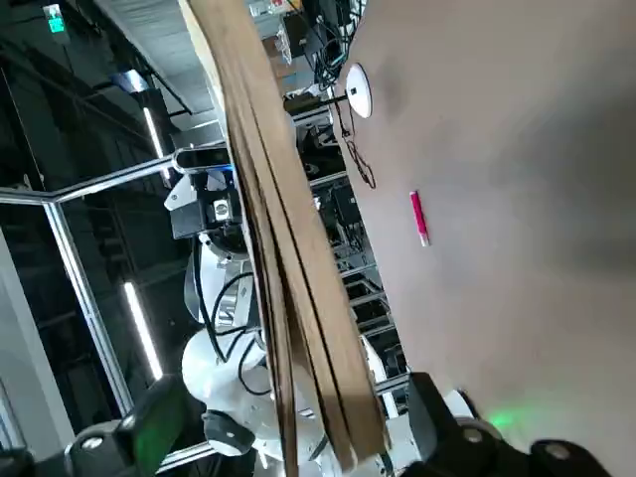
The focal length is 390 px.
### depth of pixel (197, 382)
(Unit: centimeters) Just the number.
69.1

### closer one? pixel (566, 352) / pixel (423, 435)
pixel (423, 435)

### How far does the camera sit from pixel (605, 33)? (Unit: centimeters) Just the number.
30.9

